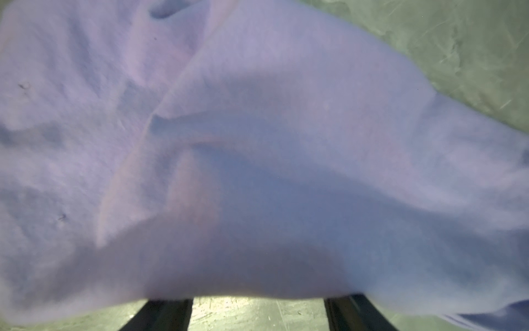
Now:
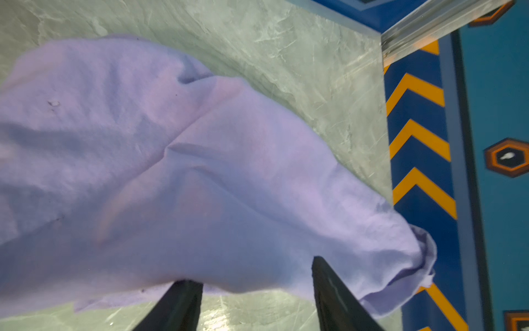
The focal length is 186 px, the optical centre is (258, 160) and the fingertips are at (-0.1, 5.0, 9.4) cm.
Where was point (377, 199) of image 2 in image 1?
[524, 142]
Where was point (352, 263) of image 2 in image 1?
[478, 251]
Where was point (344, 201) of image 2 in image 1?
[453, 153]
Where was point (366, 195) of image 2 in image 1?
[499, 139]
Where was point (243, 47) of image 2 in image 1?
out of view
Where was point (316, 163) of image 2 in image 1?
[394, 98]
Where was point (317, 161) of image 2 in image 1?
[396, 95]
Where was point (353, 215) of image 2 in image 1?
[472, 173]
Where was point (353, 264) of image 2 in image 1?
[481, 254]
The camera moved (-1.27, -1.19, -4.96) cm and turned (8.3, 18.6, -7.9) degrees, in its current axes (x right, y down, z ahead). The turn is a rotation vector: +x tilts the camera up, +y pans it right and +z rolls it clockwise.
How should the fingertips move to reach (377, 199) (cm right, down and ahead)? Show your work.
Same point in image 1: (524, 142)
Lens distortion: small
Corrected for the turn = (524, 142) rotated by (-8.3, -18.6, 7.9) degrees = (395, 193)
Disparity in x = 395 - 377 = 18 px
Pixels from centre = 395 - 258 = 137 px
Depth = (focal length · move right - pixels from centre · move ahead) / disparity = (186 · (-1.27) - 137 · (-4.96)) / 18 = (-236.22 - (-679.52)) / 18 = 443.3 / 18 = 24.6 cm
Right of the camera ≈ 15.8 cm
Down from the camera ≈ 4.9 cm
From the fingertips = (right, down, depth) - fingertips = (15.8, 4.9, 24.6) - (-0.1, 5.0, 9.4) = (15.9, -0.1, 15.2) cm
If I closed now, would that point be between the fingertips? no
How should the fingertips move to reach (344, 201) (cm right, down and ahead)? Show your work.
Same point in image 1: (453, 153)
Lens distortion: small
Corrected for the turn = (453, 153) rotated by (-8.3, -18.6, 7.9) degrees = (355, 196)
Disparity in x = 355 - 344 = 11 px
Pixels from centre = 355 - 258 = 97 px
Depth = (focal length · move right - pixels from centre · move ahead) / disparity = (186 · (-1.27) - 97 · (-4.96)) / 11 = (-236.22 - (-481.12)) / 11 = 244.9 / 11 = 22.3 cm
Right of the camera ≈ 10.4 cm
Down from the camera ≈ 4.6 cm
From the fingertips = (right, down, depth) - fingertips = (10.4, 4.6, 22.3) - (-0.1, 5.0, 9.4) = (10.5, -0.4, 12.9) cm
If I closed now, would that point be between the fingertips? no
